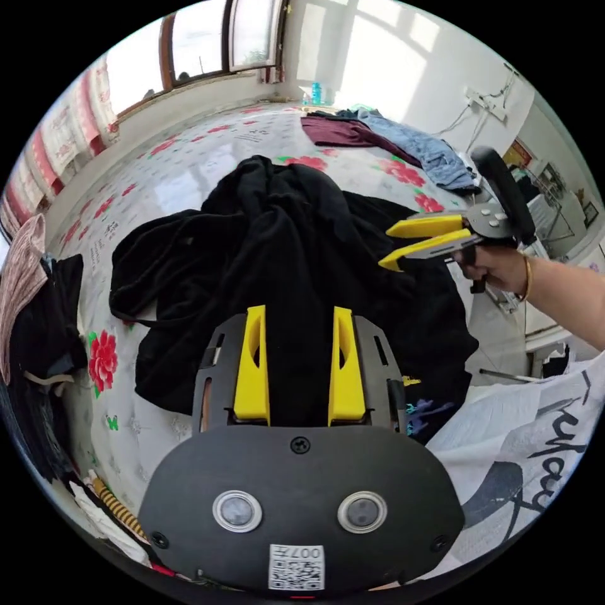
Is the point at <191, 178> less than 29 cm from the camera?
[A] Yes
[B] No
[B] No

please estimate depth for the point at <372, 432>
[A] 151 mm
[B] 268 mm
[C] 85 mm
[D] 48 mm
[D] 48 mm

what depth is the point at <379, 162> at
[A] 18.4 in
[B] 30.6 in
[A] 18.4 in

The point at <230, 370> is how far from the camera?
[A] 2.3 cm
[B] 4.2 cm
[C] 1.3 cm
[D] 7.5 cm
[D] 7.5 cm

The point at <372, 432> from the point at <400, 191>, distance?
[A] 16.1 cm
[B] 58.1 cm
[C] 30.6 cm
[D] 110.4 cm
[B] 58.1 cm

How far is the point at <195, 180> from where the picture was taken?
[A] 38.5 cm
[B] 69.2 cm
[A] 38.5 cm

